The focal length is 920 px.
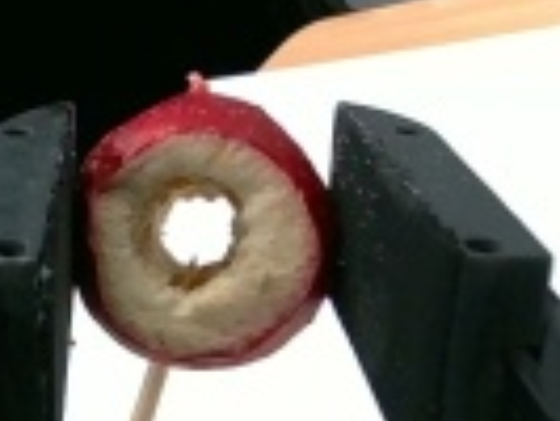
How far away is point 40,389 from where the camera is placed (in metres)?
0.073

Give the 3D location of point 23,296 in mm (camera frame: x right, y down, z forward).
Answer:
(-20, 7, 71)

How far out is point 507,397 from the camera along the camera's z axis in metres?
0.079

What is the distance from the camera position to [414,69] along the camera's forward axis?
0.489 m

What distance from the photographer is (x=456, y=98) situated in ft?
1.450

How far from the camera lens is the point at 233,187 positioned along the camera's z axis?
91 mm

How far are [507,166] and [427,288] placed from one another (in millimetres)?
307

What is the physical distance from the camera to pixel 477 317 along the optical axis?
0.077 m

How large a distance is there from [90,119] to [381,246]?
1.421m

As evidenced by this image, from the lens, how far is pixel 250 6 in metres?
1.696

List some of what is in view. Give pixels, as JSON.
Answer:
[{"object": "cored red fruit ring", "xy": [204, 233]}]

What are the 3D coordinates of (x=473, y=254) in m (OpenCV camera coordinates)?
(0.015, 0.003, 0.075)

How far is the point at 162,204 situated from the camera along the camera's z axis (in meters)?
0.089

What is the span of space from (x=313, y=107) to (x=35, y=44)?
0.990 m

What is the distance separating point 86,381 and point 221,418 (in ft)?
0.314
